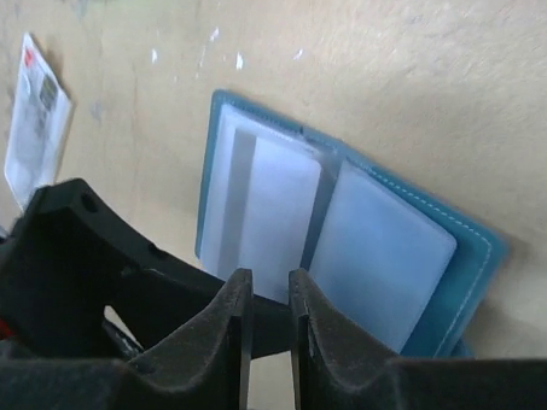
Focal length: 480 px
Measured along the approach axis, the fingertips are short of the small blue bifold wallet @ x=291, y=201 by 2.4 in.
